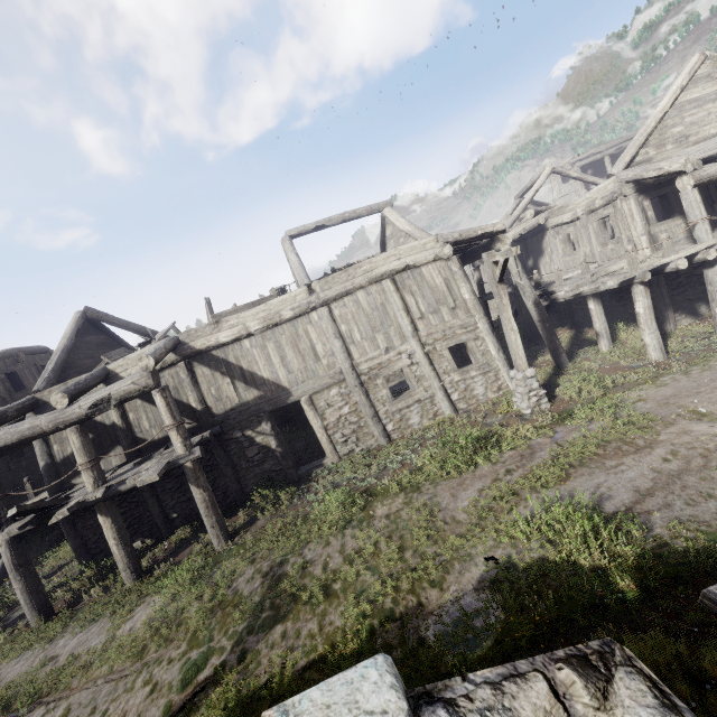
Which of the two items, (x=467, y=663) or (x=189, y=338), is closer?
(x=467, y=663)

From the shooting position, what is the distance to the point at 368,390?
11977 mm

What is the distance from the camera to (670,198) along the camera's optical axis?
12992 mm

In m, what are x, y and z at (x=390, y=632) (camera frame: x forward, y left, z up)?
(5.24, -0.47, -4.01)

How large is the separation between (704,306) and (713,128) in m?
6.58

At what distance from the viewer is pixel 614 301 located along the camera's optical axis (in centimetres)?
1492

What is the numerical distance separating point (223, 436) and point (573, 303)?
16.7 metres

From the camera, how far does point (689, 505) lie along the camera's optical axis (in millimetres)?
5516

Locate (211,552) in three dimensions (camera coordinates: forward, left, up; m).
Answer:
(9.29, 3.82, -5.04)

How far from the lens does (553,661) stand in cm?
138

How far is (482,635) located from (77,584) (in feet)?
37.3

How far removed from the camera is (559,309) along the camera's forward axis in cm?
1850

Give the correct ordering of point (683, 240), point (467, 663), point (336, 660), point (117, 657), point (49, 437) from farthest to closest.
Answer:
point (683, 240) > point (49, 437) > point (117, 657) > point (336, 660) > point (467, 663)

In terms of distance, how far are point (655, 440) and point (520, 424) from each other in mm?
3226

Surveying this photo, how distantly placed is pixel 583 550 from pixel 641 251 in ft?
39.7

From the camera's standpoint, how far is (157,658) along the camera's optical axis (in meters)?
6.39

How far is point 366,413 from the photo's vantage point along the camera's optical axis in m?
11.9

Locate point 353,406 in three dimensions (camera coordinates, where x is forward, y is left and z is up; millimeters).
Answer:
(11930, 168, -1584)

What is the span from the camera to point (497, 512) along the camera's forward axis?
6.85 metres

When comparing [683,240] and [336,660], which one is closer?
[336,660]

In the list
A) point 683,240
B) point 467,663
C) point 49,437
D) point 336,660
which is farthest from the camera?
point 683,240

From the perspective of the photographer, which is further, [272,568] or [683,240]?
[683,240]

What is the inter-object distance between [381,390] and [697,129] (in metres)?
15.1
